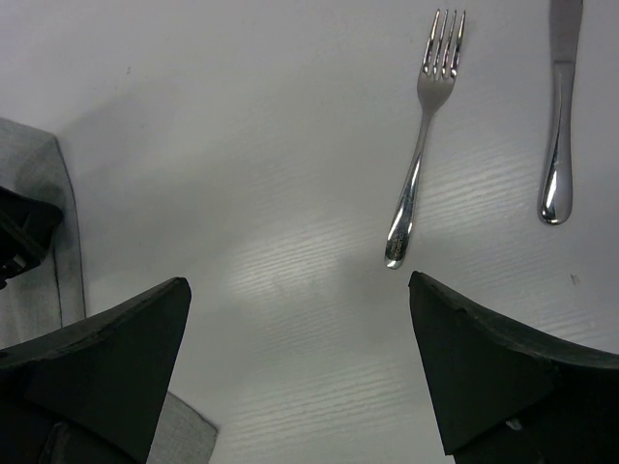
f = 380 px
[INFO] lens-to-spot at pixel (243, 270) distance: 0.287 metres
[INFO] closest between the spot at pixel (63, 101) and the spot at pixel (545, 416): the spot at pixel (545, 416)
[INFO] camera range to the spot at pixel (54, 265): 0.336 metres
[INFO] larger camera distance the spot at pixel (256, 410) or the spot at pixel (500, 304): the spot at pixel (256, 410)
